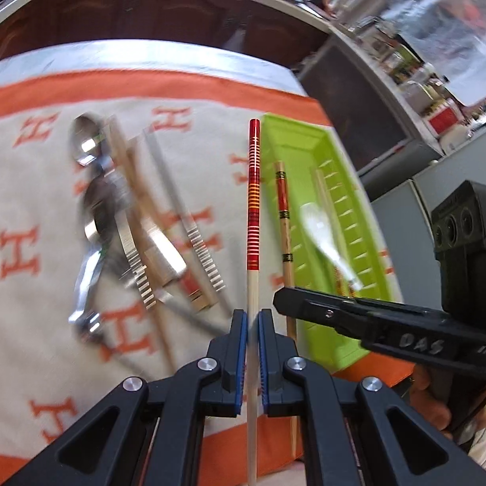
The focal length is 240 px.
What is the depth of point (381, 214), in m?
0.691
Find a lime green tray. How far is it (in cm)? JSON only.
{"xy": [304, 147], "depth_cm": 34.1}
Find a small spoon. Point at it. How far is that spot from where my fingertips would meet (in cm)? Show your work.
Where the fingertips would meet: at (252, 313), depth ≈ 13.1 cm
Small spoon: at (315, 221), depth ≈ 28.9 cm
Ahead = object depth - fingertip depth = 28.9 - 13.1 = 15.8 cm
Right of the fingertips ≈ 7.6 cm
Down from the fingertips ≈ -6.9 cm
Distance = √(ahead² + right² + down²) = √(15.8² + 7.6² + (-6.9)²) = 18.8 cm
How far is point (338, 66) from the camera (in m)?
0.689
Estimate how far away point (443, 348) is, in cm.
6.6
